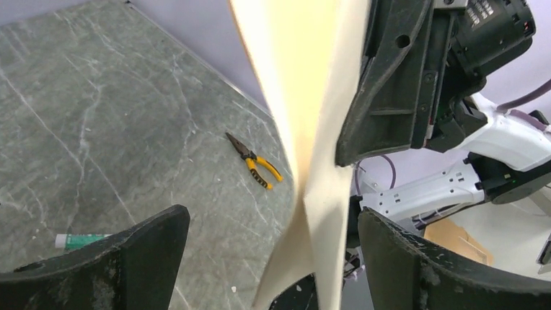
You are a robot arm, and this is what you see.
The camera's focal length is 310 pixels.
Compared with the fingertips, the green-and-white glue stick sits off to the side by 303 mm to the left.
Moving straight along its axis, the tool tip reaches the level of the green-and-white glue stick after 121 mm.
